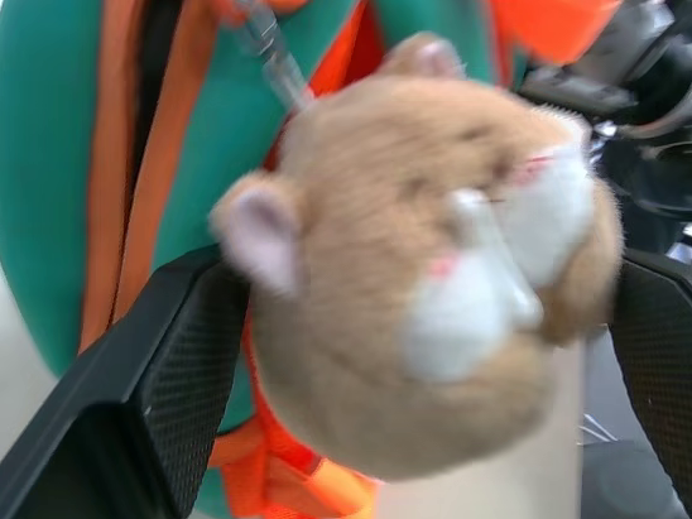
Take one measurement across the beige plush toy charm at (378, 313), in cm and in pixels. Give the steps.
True size ≈ 7.4 cm
Opposite edges: (300, 439), (516, 95)
Apparent size = √((516 - 300)² + (439 - 95)²) = 406 px
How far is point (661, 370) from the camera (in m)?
0.076
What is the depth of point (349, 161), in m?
0.080
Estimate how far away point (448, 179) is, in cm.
7.9
